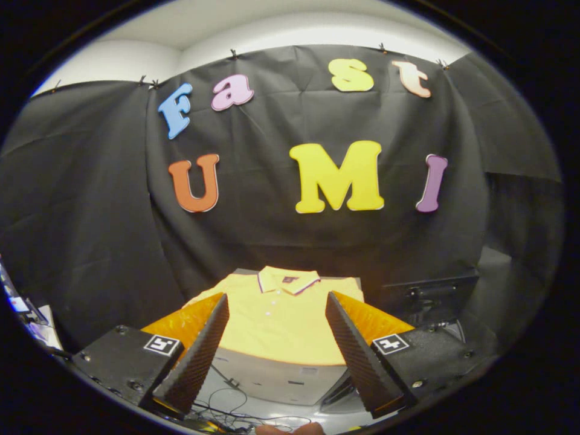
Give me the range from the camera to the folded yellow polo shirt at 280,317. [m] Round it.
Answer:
0.34 m
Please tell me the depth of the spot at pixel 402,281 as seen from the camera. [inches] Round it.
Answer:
33 in
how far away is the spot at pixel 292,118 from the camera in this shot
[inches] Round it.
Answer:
27 in
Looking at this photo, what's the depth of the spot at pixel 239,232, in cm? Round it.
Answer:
90 cm
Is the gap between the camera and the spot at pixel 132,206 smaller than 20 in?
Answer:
no
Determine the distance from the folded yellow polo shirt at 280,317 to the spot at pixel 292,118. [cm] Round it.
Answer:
76 cm
